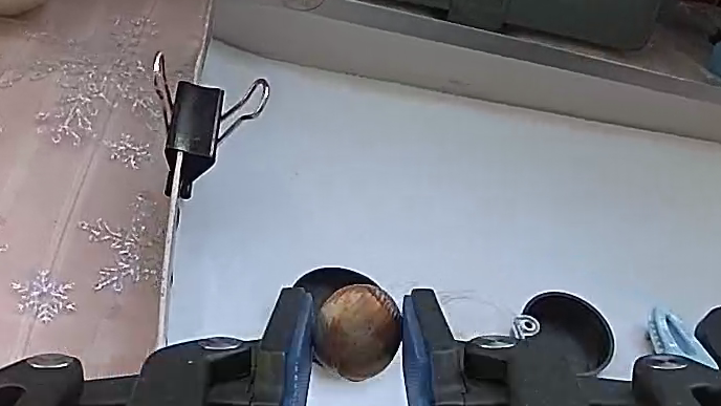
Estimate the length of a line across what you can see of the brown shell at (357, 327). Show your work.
Real size ≈ 2.0 cm
Opposite edges: (357, 284), (357, 382)
Apparent size = 382 - 284 = 98 px
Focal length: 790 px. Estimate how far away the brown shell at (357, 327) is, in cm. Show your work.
Distance from the camera = focal length × real size / apparent size = 790 × 2.0 / 98 = 16.1 cm
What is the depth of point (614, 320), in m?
0.269
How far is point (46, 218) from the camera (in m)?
0.231
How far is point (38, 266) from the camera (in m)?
0.216
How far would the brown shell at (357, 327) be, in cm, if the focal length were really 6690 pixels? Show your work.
Distance from the camera = focal length × real size / apparent size = 6690 × 2.0 / 98 = 136.5 cm
